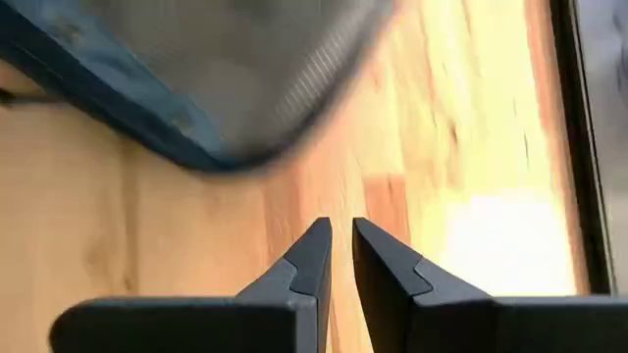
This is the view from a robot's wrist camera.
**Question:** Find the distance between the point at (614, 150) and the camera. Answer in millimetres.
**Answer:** The point at (614, 150) sits about 410 millimetres away.

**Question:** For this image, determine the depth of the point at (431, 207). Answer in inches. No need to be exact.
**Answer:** Maybe 12 inches.

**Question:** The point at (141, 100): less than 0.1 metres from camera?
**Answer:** no

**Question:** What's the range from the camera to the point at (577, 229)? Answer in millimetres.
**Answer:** About 396 millimetres.

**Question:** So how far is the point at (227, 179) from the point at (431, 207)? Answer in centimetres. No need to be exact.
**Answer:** The distance is about 19 centimetres.

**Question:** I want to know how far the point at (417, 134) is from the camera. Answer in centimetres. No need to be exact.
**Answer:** Roughly 30 centimetres.

